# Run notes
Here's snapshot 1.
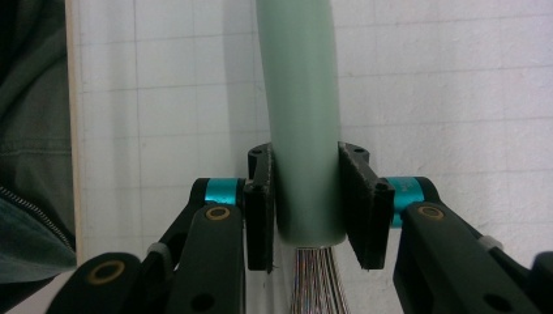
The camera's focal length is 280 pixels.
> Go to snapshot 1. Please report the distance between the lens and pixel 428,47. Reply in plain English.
Maybe 10.9 centimetres.
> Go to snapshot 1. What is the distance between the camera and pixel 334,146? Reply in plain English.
8.8 centimetres or so.
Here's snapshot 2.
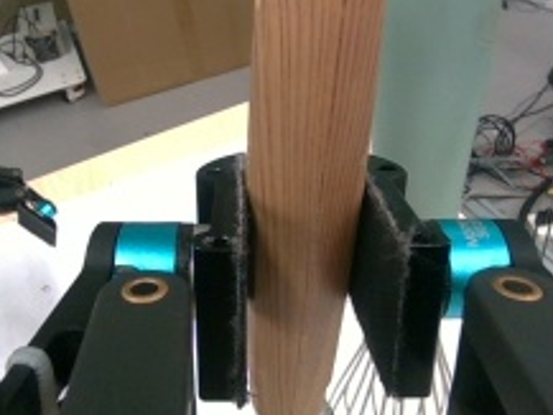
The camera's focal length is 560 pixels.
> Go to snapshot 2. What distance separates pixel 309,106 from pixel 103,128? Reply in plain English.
Looks like 197.0 centimetres.
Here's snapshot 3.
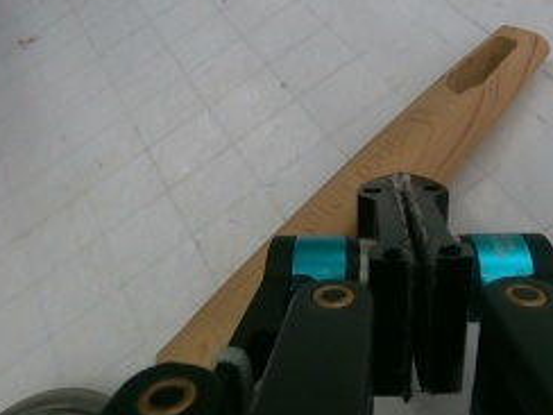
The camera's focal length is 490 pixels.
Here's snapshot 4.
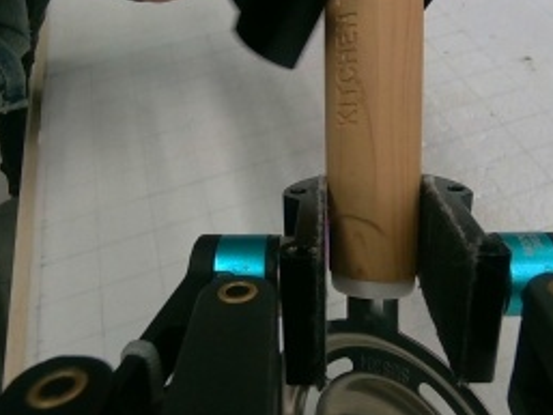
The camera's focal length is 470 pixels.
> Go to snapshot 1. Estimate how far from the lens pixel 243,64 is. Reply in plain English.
Estimated at 11.2 centimetres.
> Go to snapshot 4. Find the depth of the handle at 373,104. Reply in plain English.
Roughly 8.2 centimetres from the viewpoint.
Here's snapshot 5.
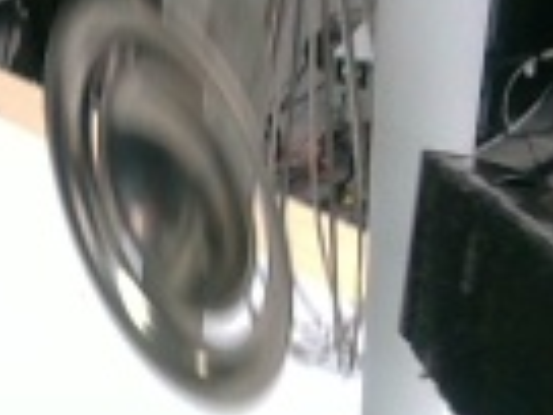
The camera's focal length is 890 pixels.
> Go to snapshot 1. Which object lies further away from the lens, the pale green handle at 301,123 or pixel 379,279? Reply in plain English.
Pixel 379,279, I'd say.
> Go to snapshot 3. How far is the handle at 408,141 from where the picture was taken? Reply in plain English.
Depth: 10.0 centimetres.
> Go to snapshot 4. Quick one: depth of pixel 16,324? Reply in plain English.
About 19.3 centimetres from the camera.
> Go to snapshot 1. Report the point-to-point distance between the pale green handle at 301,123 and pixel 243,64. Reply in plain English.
Roughly 4.4 centimetres.
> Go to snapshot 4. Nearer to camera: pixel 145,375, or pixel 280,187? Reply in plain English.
Looks like pixel 145,375.
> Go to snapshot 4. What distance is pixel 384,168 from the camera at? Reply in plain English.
About 8.2 centimetres from the camera.
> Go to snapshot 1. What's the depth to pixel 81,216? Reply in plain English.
I'd say 11.5 centimetres.
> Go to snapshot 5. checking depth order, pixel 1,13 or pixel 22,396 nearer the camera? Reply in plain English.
That's pixel 22,396.
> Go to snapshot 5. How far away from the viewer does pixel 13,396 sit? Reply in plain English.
Maybe 44.0 centimetres.
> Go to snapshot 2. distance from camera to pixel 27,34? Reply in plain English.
The camera is 218.2 centimetres from pixel 27,34.
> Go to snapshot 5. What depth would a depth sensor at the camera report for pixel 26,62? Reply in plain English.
The camera is 155.1 centimetres from pixel 26,62.
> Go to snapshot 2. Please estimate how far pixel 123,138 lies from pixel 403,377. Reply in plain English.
Somewhere around 187.7 centimetres.
